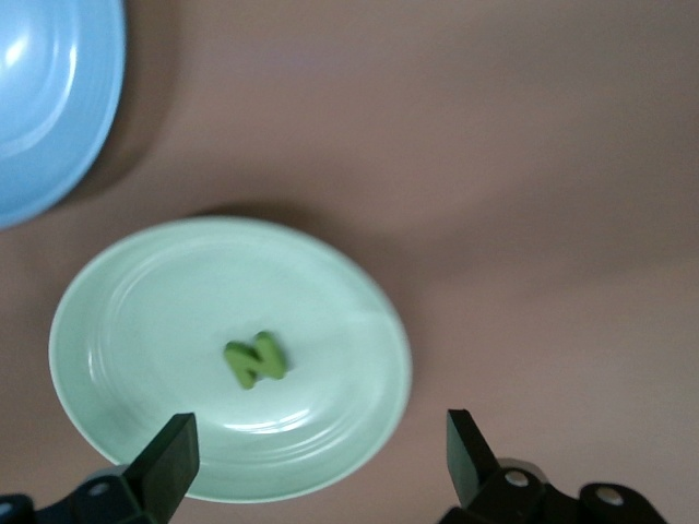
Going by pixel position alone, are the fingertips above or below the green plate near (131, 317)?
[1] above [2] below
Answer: 2
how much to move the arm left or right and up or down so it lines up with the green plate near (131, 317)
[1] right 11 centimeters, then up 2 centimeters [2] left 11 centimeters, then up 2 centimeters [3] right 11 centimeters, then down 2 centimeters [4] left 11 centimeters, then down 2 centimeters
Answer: 2
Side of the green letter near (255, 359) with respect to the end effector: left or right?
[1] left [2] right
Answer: 1
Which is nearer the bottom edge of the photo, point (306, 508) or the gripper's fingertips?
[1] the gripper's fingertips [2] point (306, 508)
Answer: 2
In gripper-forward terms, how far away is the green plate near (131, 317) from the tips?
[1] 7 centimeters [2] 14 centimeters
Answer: 1
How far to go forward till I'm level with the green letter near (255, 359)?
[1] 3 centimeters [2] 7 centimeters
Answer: 2
